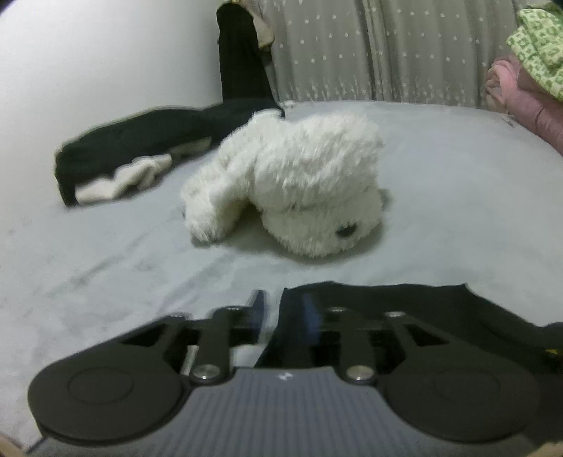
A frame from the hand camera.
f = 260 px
> From the camera, how far is the wide grey bed at pixel 439,196?
Roughly 28.4 cm
> Determine whether the fluffy white plush toy at pixel 291,190 is positioned at a distance of less than 48 cm from the camera. Answer yes or no.
Yes
> Seen from the camera, which is farther off, pixel 267,40 or pixel 327,188?
Pixel 267,40
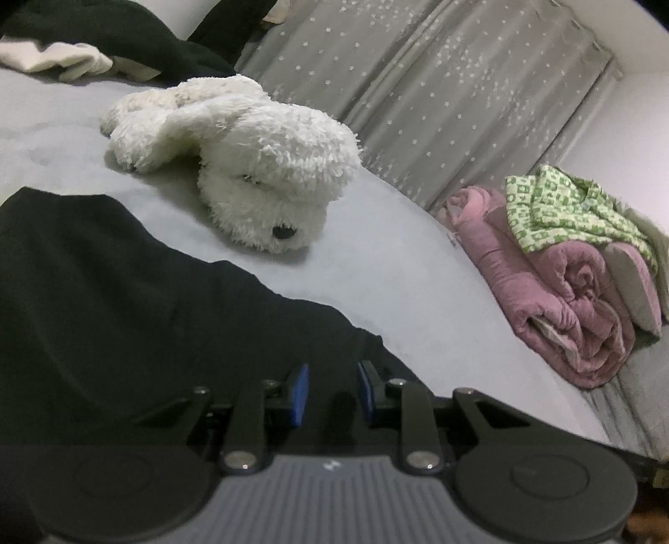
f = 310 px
> From the camera, how far is the black garment at pixel 125,317?
Roughly 11.3 cm
> Determine whether pixel 414,217 is positioned at a distance of less than 200 cm from the camera. Answer yes or no.
Yes
> Seen from the camera, which is farther off, pixel 570,122 or the pale grey bed sheet at pixel 397,285?
Pixel 570,122
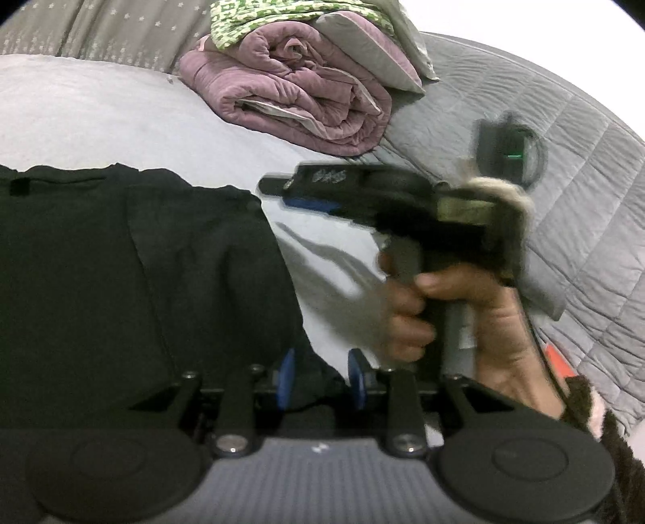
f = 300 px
> From the camera, how far is the grey padded headboard at pixel 564,193?
Roughly 51.7 cm
> Determine whether pixel 385,146 is positioned at a distance of less than 39 cm from the camera. Answer yes or no.
No
> Seen from the camera, which is farther off, the rolled purple quilt at pixel 306,101 or the black T-shirt at pixel 121,274?
The rolled purple quilt
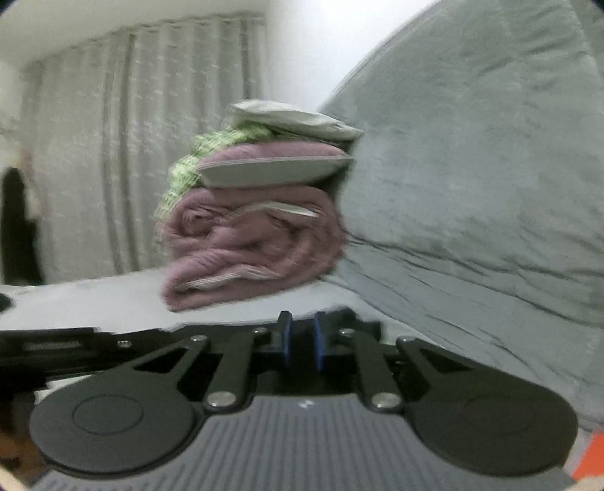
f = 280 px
> From the camera, how far is pixel 519,362?
Roughly 22.9 cm
> Determine whether the grey quilted cover at pixel 472,170 is positioned at a distance of less than 20 cm from the camera. Answer yes or no.
No
> Seen from the camera, which is farther off, the pale pillow at pixel 287,121 or pixel 461,62?
The pale pillow at pixel 287,121
